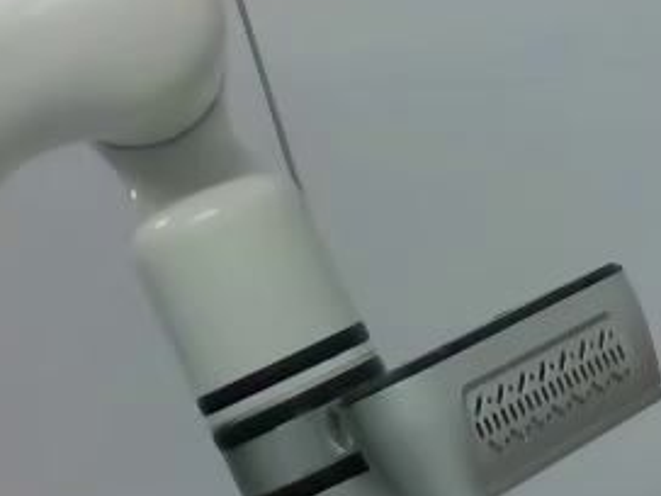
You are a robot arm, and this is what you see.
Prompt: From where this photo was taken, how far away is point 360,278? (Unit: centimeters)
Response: 85.3 cm

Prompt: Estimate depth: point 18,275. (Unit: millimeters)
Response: 816 mm

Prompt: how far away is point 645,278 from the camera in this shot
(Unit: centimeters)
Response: 88.2 cm

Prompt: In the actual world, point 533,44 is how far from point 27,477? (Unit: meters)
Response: 0.377 m

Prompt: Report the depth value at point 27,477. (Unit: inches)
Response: 32.5 in

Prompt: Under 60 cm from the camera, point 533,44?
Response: No

